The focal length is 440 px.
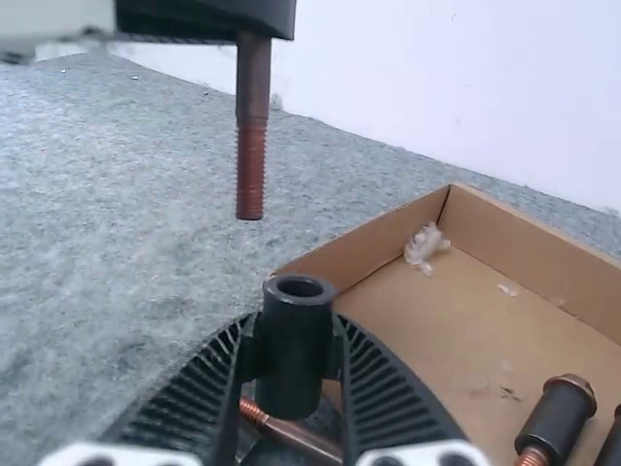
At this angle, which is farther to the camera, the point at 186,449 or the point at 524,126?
the point at 524,126

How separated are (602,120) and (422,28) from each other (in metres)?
0.17

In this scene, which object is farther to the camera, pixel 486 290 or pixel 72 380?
pixel 486 290

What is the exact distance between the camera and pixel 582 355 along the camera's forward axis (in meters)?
0.22

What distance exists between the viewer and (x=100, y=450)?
0.07 meters

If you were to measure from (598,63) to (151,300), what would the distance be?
0.37 metres

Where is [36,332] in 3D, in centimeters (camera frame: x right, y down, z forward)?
(-12.5, 4.3, 19.2)

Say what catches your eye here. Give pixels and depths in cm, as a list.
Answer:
- box (456, 321): 22.9 cm
- hanging bolt (250, 136): 10.9 cm
- black sleeve (293, 344): 11.8 cm
- loose bolt (289, 433): 15.9 cm

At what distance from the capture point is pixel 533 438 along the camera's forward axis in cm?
16.3

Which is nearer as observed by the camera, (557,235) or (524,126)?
(557,235)

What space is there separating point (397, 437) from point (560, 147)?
1.236ft

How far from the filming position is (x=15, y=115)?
0.40 m

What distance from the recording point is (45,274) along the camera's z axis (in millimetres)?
224

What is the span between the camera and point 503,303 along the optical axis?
0.25m

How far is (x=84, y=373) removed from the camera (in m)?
0.18

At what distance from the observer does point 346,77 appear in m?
0.46

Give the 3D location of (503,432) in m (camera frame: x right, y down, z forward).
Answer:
(0.074, 0.081, 0.178)

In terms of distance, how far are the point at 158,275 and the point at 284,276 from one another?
4.97 inches
